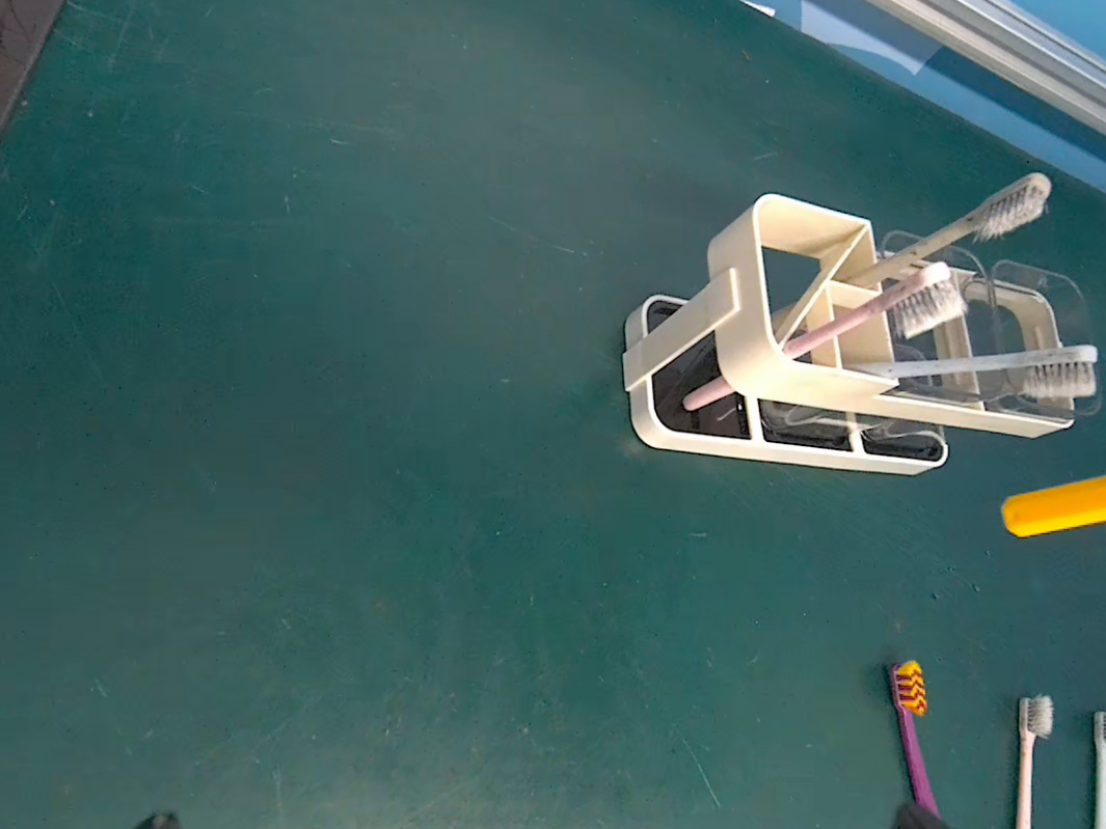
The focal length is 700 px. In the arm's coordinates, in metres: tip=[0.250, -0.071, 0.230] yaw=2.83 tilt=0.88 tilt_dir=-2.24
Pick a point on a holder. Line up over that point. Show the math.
Holder: at (737, 271)
Going straight down, the gripper lands at: (326, 735)
Gap right in the image: about 0.144 m
Gap up in the image: about 0.178 m
Image right, in the arm's axes = (cos(yaw), sin(yaw)) = (cos(2.83), sin(2.83)) = (-0.952, 0.307)
Image up, in the arm's axes = (-sin(yaw), cos(yaw)) = (-0.307, -0.952)
Move = gap right * image right + gap up * image up = 0.144 * (-0.952, 0.307) + 0.178 * (-0.307, -0.952) = (-0.192, -0.125) m
Goal = tip + move = (0.250, -0.071) + (-0.192, -0.125) = (0.058, -0.196) m
Length of the move = sqrt((-0.192)^2 + (-0.125)^2) = 0.229 m
Lined up before moving (within 0.02 m)? 0.229 >= 0.02, so no
